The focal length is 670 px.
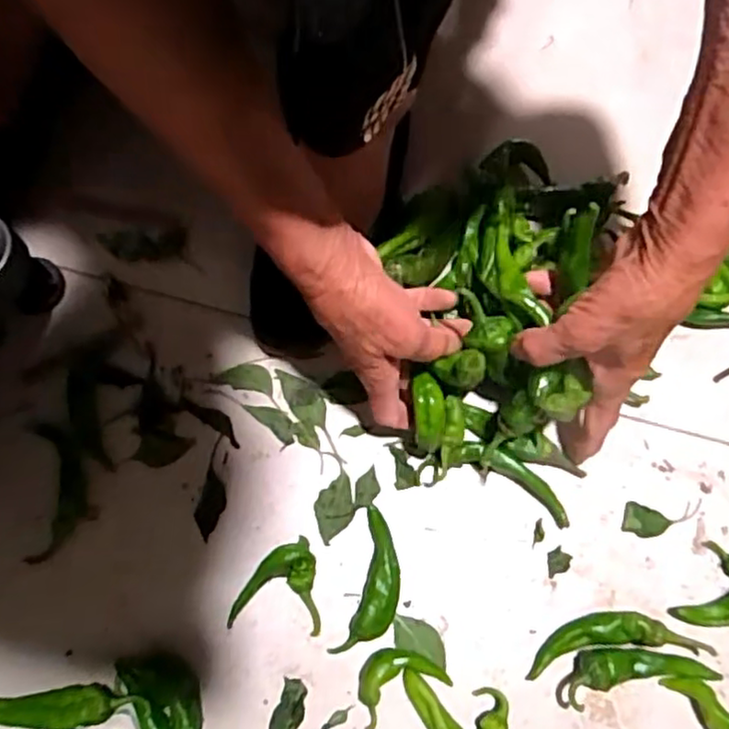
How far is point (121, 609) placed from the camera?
44.1 centimetres

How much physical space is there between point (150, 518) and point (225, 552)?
0.059 meters

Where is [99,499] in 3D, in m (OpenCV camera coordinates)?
(-0.188, 0.096, 0.465)

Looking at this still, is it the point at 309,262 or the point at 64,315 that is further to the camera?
the point at 64,315

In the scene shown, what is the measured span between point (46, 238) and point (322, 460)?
272mm

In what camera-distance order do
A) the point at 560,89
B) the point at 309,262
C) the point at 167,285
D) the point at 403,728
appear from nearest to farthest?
1. the point at 309,262
2. the point at 403,728
3. the point at 167,285
4. the point at 560,89

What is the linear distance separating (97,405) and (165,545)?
0.114 metres

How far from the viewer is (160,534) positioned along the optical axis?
1.504 feet

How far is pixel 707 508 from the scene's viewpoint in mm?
481

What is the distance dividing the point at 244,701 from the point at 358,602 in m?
0.099

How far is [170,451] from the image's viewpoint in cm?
47.8

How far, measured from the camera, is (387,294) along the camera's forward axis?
0.385 meters

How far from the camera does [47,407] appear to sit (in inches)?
18.72

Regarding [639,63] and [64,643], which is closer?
[64,643]

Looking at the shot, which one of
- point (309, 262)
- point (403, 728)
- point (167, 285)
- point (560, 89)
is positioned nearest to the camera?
point (309, 262)

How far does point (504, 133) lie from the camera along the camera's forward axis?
1.876 feet

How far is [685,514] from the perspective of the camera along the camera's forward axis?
48.0cm

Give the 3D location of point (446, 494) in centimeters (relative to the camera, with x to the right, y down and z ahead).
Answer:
(5.8, 9.3, 47.8)

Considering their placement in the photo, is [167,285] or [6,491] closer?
[6,491]

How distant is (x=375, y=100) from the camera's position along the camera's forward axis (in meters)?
0.289

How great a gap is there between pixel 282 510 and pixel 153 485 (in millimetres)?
94

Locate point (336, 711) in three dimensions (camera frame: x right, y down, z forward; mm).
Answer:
(-19, 230, 428)

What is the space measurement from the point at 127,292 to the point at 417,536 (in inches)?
11.22
